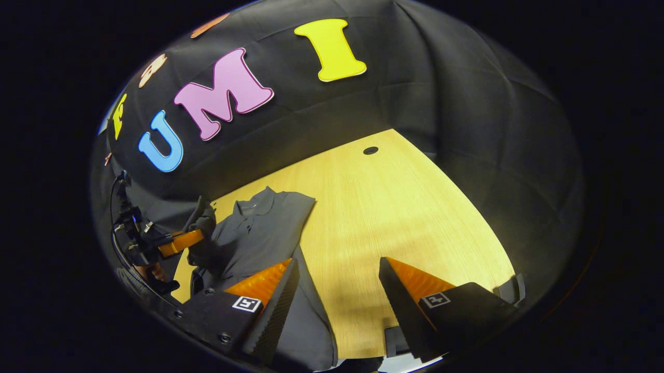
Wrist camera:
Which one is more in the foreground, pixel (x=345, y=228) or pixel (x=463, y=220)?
pixel (x=463, y=220)
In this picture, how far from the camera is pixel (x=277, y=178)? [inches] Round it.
approx. 26 inches
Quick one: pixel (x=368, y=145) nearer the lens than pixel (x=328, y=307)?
no
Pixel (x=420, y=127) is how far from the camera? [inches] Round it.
approx. 22 inches
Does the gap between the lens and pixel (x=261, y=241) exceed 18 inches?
no
